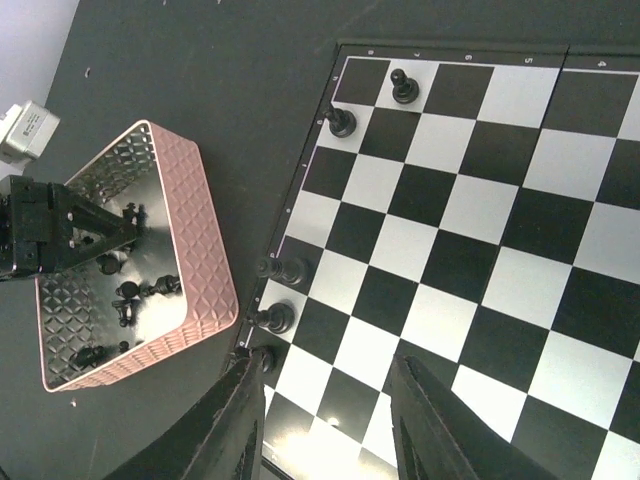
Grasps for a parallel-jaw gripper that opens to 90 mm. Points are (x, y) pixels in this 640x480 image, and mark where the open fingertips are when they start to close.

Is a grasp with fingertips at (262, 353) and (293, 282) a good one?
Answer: No

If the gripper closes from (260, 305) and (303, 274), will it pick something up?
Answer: No

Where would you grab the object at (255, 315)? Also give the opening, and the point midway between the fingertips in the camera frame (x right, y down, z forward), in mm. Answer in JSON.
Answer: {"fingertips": [[249, 305], [307, 332]], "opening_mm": 47, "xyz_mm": [-24, 48, 244]}

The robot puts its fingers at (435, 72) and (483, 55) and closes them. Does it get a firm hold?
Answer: No

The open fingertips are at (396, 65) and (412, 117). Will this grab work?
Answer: Yes

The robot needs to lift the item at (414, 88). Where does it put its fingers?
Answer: [[384, 99], [426, 83]]

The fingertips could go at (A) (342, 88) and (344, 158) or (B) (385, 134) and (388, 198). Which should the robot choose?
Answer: A

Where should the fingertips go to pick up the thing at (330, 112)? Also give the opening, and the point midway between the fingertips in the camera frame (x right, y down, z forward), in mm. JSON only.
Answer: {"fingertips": [[321, 106], [364, 143]], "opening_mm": 44, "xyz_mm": [17, -74, 248]}

